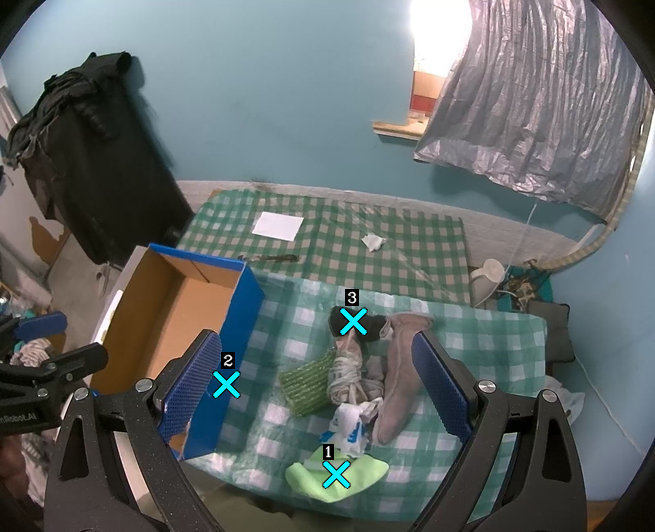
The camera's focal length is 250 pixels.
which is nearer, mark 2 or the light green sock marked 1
light green sock marked 1
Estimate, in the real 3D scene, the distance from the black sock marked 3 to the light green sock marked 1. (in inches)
9.4
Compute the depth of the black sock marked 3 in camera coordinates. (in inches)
14.9
